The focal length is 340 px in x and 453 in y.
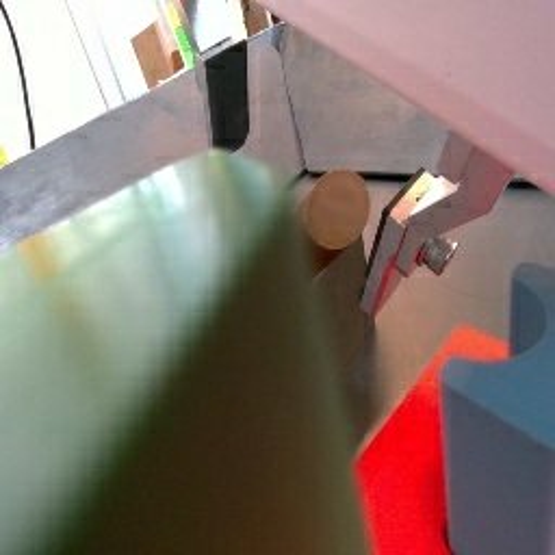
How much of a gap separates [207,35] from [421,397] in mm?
126

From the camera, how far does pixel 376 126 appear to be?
0.406m

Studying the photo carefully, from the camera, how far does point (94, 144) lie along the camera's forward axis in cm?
41.3

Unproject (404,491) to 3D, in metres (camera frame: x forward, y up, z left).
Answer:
(0.111, -0.052, -0.044)

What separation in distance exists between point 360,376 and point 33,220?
1.166 ft

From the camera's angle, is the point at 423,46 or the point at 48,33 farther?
the point at 48,33

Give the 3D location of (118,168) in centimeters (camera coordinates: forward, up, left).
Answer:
(40.9, 10.2, 18.5)

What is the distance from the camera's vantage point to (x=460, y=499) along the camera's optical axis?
0.087m

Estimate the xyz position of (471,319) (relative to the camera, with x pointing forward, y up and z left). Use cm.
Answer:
(21.5, -1.9, -12.8)

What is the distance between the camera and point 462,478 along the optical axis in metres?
0.083

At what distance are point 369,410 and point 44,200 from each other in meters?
0.374

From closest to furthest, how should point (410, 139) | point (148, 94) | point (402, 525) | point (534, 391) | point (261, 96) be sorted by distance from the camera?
1. point (534, 391)
2. point (402, 525)
3. point (410, 139)
4. point (148, 94)
5. point (261, 96)

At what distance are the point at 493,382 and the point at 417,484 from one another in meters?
0.054

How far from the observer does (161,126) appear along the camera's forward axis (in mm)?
450

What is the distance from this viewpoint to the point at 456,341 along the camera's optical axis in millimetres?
143

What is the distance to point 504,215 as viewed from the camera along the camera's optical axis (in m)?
0.276

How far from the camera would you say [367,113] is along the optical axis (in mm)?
418

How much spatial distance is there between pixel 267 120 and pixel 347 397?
0.382 meters

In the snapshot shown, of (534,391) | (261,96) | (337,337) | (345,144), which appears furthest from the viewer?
(261,96)

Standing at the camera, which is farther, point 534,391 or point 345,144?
point 345,144

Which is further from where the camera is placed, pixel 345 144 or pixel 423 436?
pixel 345 144

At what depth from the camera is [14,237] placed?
0.348 meters
